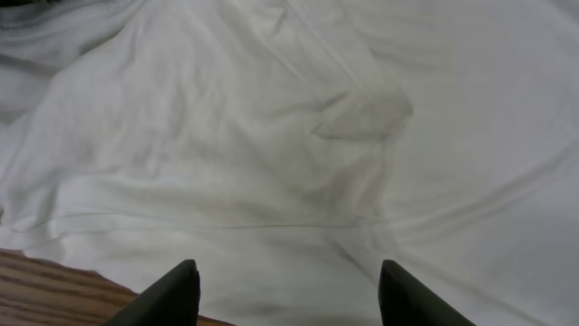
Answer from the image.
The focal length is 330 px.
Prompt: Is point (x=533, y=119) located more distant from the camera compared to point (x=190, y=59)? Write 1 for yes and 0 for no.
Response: 1

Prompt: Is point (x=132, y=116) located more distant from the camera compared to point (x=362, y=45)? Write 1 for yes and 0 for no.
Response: 0

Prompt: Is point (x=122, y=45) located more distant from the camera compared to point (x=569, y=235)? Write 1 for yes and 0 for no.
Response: 0

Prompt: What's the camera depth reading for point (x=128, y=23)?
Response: Roughly 17.1 cm

